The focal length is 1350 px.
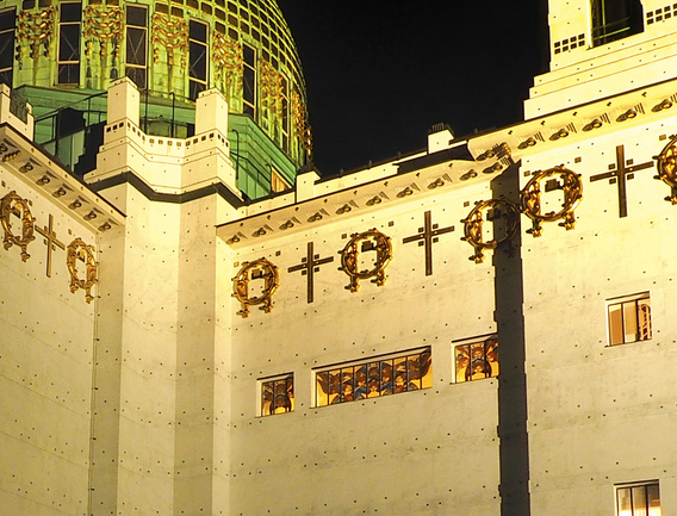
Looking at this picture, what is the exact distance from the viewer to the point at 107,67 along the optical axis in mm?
39272

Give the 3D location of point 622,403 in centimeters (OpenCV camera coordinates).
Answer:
(553, 284, 2648)

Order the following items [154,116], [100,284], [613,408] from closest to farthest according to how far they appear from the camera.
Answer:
[613,408] < [100,284] < [154,116]

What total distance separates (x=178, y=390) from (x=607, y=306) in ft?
34.0

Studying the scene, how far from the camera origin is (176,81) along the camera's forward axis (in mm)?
39974

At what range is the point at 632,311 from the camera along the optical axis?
2727 centimetres

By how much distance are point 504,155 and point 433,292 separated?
11.1 feet

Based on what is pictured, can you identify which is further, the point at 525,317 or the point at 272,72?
the point at 272,72

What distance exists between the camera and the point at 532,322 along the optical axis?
91.7 feet

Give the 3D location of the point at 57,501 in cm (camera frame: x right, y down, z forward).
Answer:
(-604, 523, 2866)

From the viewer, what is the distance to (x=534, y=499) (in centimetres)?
2674

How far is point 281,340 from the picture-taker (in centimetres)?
3147

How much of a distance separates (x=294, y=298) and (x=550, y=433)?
24.6ft

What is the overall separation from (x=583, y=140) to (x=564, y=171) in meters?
0.77

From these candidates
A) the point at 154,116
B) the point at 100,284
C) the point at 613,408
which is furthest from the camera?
the point at 154,116

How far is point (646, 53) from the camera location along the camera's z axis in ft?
96.3

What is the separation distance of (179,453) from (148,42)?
14514 millimetres

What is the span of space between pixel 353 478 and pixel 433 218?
6.13m

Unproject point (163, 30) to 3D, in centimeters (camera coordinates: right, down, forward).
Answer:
(-524, -682, 4047)

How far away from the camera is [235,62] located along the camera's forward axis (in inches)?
1647

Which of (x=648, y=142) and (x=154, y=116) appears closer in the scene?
(x=648, y=142)

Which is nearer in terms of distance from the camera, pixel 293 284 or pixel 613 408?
pixel 613 408

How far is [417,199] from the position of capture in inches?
1222
